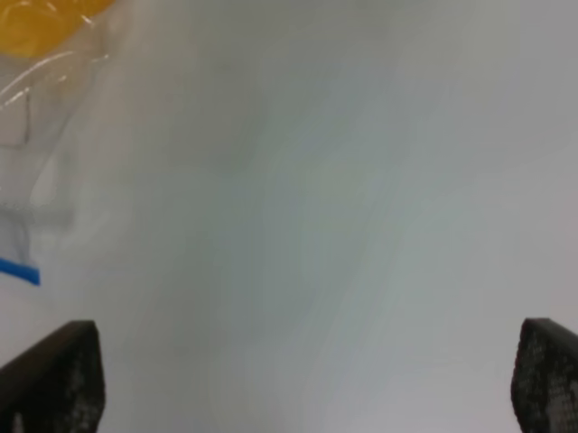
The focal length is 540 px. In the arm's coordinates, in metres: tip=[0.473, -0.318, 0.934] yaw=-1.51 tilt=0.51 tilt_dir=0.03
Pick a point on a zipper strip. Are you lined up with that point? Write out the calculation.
Zipper strip: pixel (18, 269)
Going straight down, the gripper lands at: (289, 310)
Error right in the picture ≈ -0.160 m
Error up in the picture ≈ 0.026 m
Picture right, in the arm's axes = (cos(yaw), sin(yaw)) = (cos(-1.51), sin(-1.51)) = (0.061, -0.998)
Picture up, in the arm's axes = (-sin(yaw), cos(yaw)) = (0.998, 0.061)
Move = error right × picture right + error up × picture up = -0.160 × (0.061, -0.998) + 0.026 × (0.998, 0.061) = (0.016, 0.161) m
Goal = tip + move = (0.473, -0.318) + (0.016, 0.161) = (0.489, -0.157) m
Length of the move = √(0.016² + 0.161²) = 0.162 m
Lined up (within 0.02 m)? 0.162 ≥ 0.02, so no
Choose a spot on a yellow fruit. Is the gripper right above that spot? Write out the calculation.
Yellow fruit: pixel (45, 20)
Going straight down, the gripper lands at: (289, 310)
Error right in the picture ≈ -0.142 m
Error up in the picture ≈ 0.170 m
Picture right, in the arm's axes = (cos(yaw), sin(yaw)) = (cos(-1.51), sin(-1.51)) = (0.061, -0.998)
Picture up, in the arm's axes = (-sin(yaw), cos(yaw)) = (0.998, 0.061)
Move = error right × picture right + error up × picture up = -0.142 × (0.061, -0.998) + 0.170 × (0.998, 0.061) = (0.161, 0.152) m
Goal = tip + move = (0.473, -0.318) + (0.161, 0.152) = (0.634, -0.166) m
Length of the move = √(0.161² + 0.152²) = 0.221 m
Lined up (within 0.02 m)? 0.221 ≥ 0.02, so no
